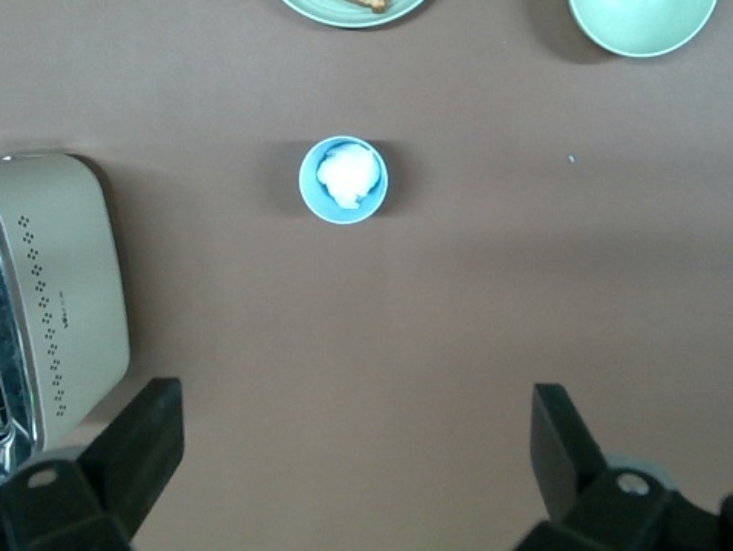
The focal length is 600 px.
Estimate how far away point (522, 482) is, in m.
0.648
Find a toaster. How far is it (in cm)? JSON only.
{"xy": [14, 330], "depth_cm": 43.9}
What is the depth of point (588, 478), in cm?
11.2
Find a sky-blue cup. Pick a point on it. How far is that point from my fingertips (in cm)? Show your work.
Where the fingertips would meet: at (358, 415), depth ≈ 16.4 cm
Sky-blue cup: at (315, 192), depth ≈ 55.6 cm
Ahead = object depth - fingertip depth = 55.6 - 16.4 = 39.2 cm
Right of the fingertips ≈ -6.5 cm
Down from the fingertips ≈ -6.1 cm
Total distance = √(ahead² + right² + down²) = √(39.2² + (-6.5)² + (-6.1)²) = 40.2 cm
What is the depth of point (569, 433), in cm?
12.4
